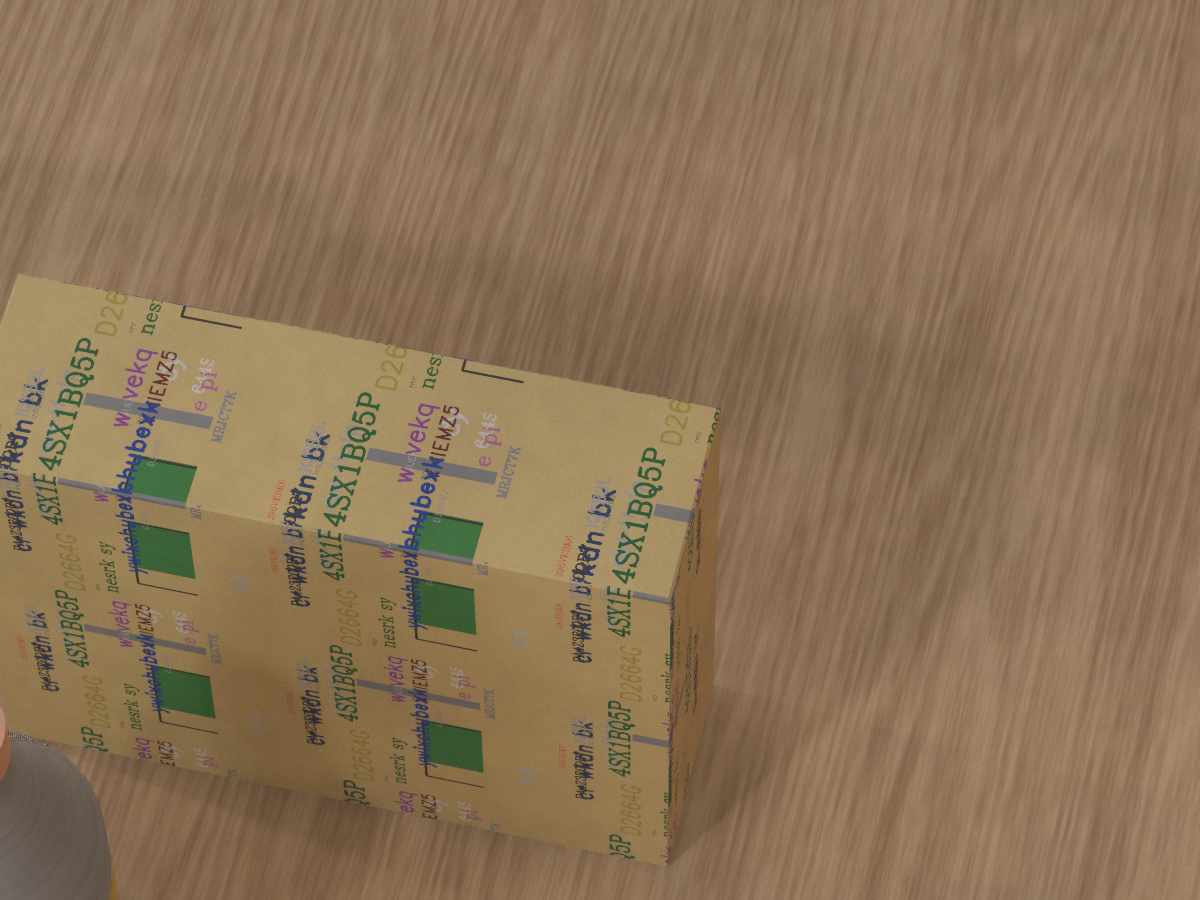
<question>So which is further, pixel 377,278 or the box seen at 355,567?</question>
<answer>Looking at pixel 377,278 and the box seen at 355,567, the one further back is pixel 377,278.</answer>
<question>Please tell me the depth of pixel 808,571 as seen from the camera. Use cm.</question>
<answer>The camera sees pixel 808,571 at a depth of 156 cm.</answer>
<question>Which sits in front relative to the camera, pixel 518,197 or pixel 246,504?</question>
<answer>Of pixel 518,197 and pixel 246,504, the lower depth value goes to pixel 246,504.</answer>
